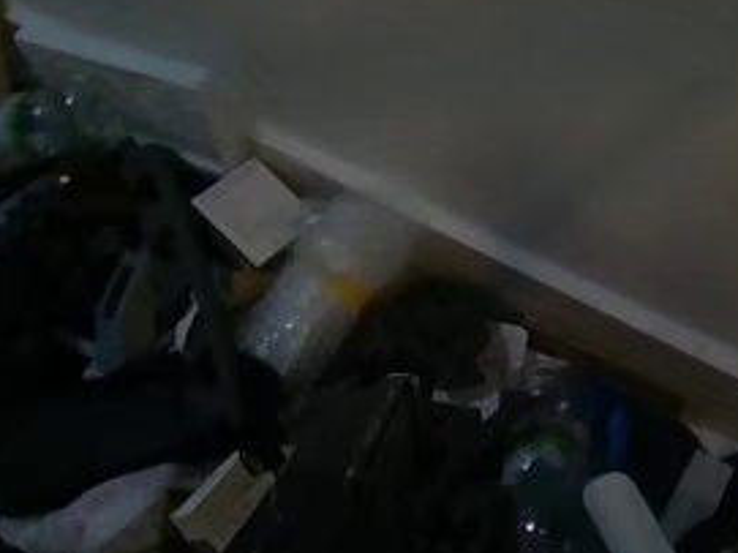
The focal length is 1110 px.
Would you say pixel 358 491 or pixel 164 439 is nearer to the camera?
pixel 358 491

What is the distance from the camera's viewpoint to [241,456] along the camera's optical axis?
679 mm

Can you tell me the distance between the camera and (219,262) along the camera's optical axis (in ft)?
2.44

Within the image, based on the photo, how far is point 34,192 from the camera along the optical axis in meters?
0.76

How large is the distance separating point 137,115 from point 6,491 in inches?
9.94

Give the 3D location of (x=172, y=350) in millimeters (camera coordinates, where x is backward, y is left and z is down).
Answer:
(-707, 115, 45)

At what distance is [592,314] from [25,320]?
349 millimetres

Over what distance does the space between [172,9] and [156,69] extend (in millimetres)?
53

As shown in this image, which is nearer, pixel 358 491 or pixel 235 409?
pixel 358 491

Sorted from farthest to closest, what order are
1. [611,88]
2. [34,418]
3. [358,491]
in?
[34,418] > [611,88] > [358,491]

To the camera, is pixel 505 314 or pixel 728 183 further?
pixel 505 314

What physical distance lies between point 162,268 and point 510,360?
22.8 cm

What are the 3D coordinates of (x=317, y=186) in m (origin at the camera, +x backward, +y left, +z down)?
(-0.755, 0.031, -0.059)

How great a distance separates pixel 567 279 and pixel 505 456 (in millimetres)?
119

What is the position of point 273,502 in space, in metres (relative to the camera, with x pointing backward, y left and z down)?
(-0.087, 0.007, 0.017)

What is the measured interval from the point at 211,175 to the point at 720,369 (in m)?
0.36

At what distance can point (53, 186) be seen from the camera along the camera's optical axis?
0.76m

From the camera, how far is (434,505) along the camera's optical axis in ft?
2.27

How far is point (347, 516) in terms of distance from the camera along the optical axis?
84 mm

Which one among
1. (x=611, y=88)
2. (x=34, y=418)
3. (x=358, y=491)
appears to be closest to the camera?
(x=358, y=491)

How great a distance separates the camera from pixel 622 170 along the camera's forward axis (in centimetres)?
59.2

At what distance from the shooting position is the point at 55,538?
667mm

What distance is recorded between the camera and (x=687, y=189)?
0.57m
